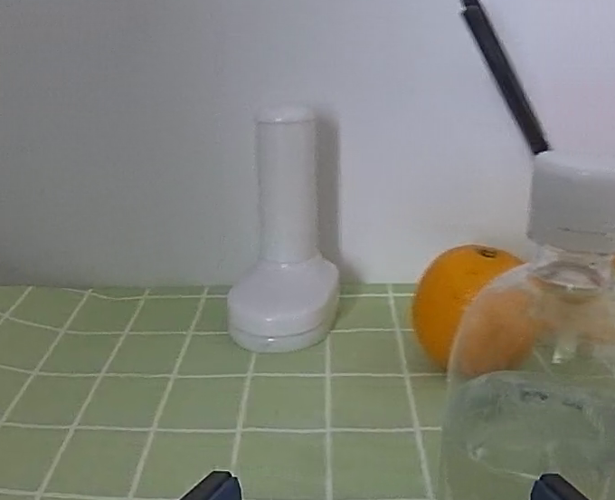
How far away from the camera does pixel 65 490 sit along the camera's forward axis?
0.814ft

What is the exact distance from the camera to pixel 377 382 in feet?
1.03

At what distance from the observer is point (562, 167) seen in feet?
0.47

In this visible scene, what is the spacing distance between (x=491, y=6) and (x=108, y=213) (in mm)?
267

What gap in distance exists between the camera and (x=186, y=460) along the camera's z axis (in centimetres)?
26.6

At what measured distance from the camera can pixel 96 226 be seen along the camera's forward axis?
1.401 feet

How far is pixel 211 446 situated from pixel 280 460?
31mm

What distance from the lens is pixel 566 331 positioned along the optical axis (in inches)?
5.92

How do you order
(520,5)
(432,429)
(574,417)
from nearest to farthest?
(574,417) → (432,429) → (520,5)

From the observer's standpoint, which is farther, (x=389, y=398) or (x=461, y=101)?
(x=461, y=101)

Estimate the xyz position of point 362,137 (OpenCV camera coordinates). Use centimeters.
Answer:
(3.2, -6.7, 39.9)

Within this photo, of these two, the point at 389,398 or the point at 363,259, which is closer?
the point at 389,398

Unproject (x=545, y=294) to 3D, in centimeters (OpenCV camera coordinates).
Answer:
(5.7, 1.1, 15.5)

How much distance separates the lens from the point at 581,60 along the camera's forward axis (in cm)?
37.3

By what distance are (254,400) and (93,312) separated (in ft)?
0.46

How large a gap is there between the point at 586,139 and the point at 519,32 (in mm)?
79

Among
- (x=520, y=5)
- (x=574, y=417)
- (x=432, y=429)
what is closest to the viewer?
(x=574, y=417)

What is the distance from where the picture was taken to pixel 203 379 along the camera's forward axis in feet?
1.07

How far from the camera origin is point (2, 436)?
0.913 ft

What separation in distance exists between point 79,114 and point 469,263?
257mm

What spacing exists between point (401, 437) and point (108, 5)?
0.972 ft

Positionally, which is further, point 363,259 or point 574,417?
point 363,259

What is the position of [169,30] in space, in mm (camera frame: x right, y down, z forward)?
(-84, -130, 383)
